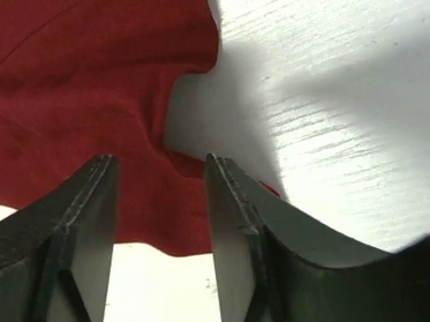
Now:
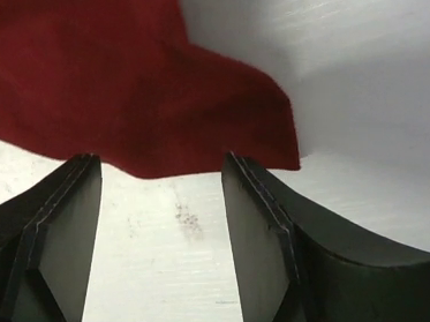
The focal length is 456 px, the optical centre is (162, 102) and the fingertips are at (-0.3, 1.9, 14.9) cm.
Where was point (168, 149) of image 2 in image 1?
[189, 230]
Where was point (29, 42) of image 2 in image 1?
[79, 150]
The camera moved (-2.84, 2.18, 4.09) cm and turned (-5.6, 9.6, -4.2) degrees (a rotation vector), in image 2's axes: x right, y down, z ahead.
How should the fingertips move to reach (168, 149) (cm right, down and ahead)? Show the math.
Match in image 1: (189, 230)
Lens distortion: small
Corrected for the turn = (189, 230) rotated by (5.6, -9.6, 4.2) degrees = (105, 182)
Shift in x = 105 − 168 = -63 px
Pixels from centre = 105 − 162 = -57 px
Depth = (focal length × move right − pixels from centre × move ahead) / shift = (456 × (-2.84) − (-57) × 4.09) / (-63) = (-1295.04 − (-233.13)) / (-63) = -1061.91 / (-63) = 16.9 cm
Right of the camera = (x − centre x) × depth / focal length = (168 − 162) × 16.9 / 456 = 0.2 cm
Down from the camera = (y − centre y) × depth / focal length = (149 − 102) × 16.9 / 456 = 1.7 cm
Offset = (right, down, depth) − fingertips = (0.2, 1.7, 16.9) − (-0.3, 1.9, 14.9) = (0.5, -0.2, 2.0) cm
If I closed now, would that point be between the fingertips? maybe
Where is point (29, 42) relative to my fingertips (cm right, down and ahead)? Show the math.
Match in image 1: (79, 150)
Lens distortion: small
Corrected for the turn = (79, 150) rotated by (5.6, -9.6, 4.2) degrees = (-4, 97)
Shift in y = 97 − 42 = 55 px
Pixels from centre = 97 − 102 = -5 px
Depth = (focal length × move down − pixels from centre × move ahead) / shift = (456 × 2.18 − (-5) × 4.09) / 55 = (994.08 − (-20.45)) / 55 = 1014.53 / 55 = 18.4 cm
Right of the camera = (x − centre x) × depth / focal length = (29 − 162) × 18.4 / 456 = -5.4 cm
Down from the camera = (y − centre y) × depth / focal length = (42 − 102) × 18.4 / 456 = -2.4 cm
Offset = (right, down, depth) − fingertips = (-5.4, -2.4, 18.4) − (-0.3, 1.9, 14.9) = (-5.1, -4.3, 3.5) cm
If I closed now, would that point be between the fingertips? no
